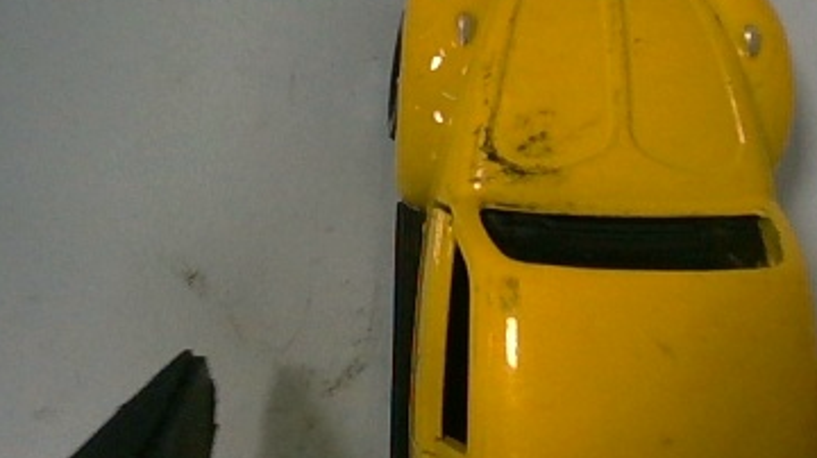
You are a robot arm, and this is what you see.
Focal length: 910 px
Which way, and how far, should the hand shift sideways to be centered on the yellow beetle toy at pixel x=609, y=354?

right: 1.1 centimeters

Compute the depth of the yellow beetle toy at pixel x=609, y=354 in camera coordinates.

8.6 centimeters

